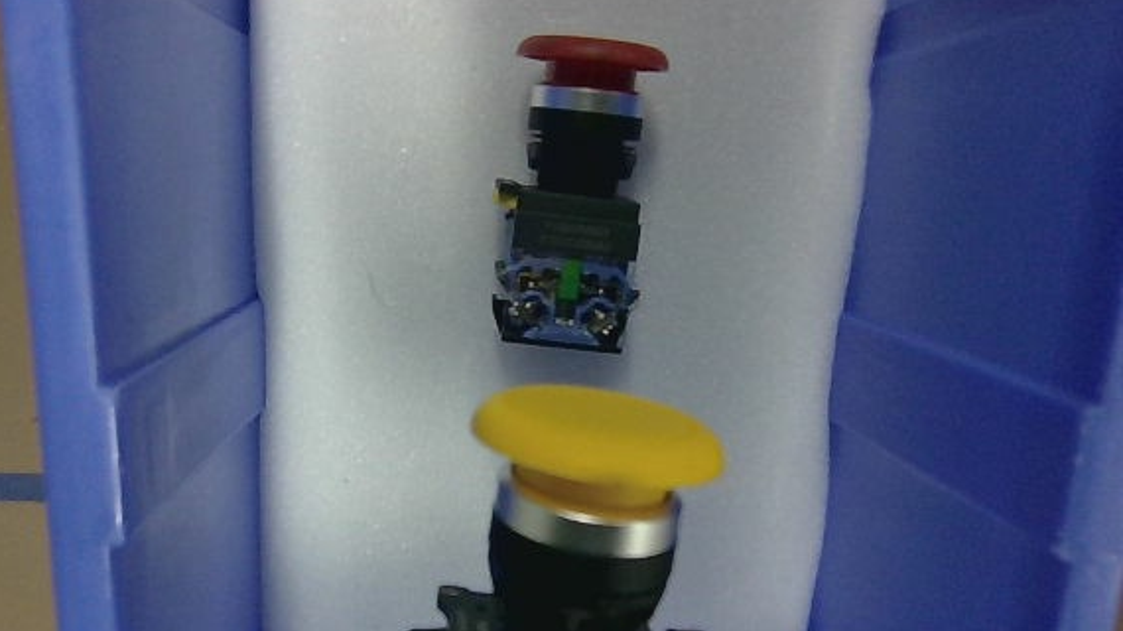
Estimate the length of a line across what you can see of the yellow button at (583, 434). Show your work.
Actual size ~ 4.1 cm
Edges: (473, 419), (721, 454)
Size in the image = sqrt((721 - 473)**2 + (454 - 419)**2) = 250 px
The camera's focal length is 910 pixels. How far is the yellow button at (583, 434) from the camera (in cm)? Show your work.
Distance from the camera = focal length * actual size / size in the image = 910 * 4.1 / 250 = 14.9 cm
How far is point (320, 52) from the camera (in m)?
0.239
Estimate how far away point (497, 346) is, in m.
0.256
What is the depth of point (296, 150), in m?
0.243
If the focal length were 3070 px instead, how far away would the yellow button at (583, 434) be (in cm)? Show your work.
Distance from the camera = focal length * actual size / size in the image = 3070 * 4.1 / 250 = 50.3 cm
